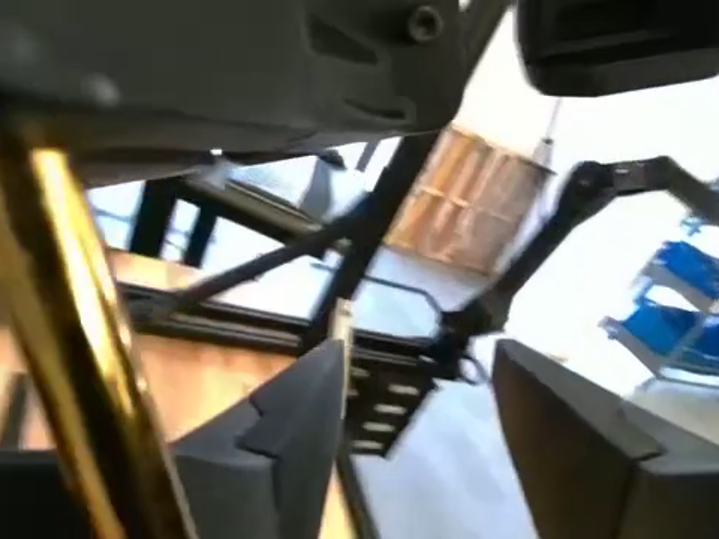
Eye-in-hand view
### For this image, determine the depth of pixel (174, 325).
61.9 cm

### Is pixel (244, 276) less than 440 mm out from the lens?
no

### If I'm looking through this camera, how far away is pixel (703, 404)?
370.5 cm

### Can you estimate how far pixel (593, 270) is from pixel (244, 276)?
313.2 cm

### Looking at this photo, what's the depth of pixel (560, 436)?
7.3 cm

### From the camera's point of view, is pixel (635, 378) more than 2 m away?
yes

